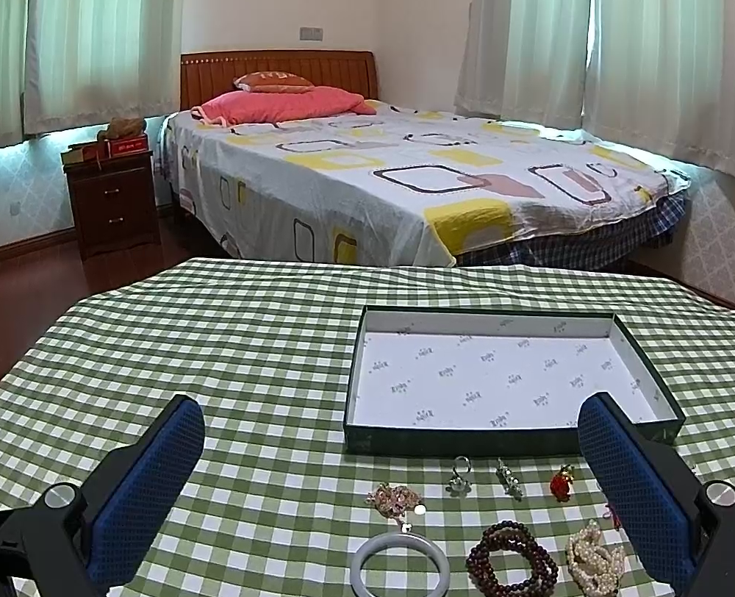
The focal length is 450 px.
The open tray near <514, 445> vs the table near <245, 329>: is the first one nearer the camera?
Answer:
Yep
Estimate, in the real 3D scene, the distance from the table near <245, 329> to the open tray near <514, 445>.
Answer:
35 cm
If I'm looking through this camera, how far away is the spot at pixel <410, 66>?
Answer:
262 cm
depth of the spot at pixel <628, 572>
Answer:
25 cm
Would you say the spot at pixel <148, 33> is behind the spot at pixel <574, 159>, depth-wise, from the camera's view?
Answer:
Yep
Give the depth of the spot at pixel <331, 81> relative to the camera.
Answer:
270 cm
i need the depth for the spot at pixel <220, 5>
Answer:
213 cm
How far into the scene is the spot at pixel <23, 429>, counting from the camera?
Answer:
36 cm
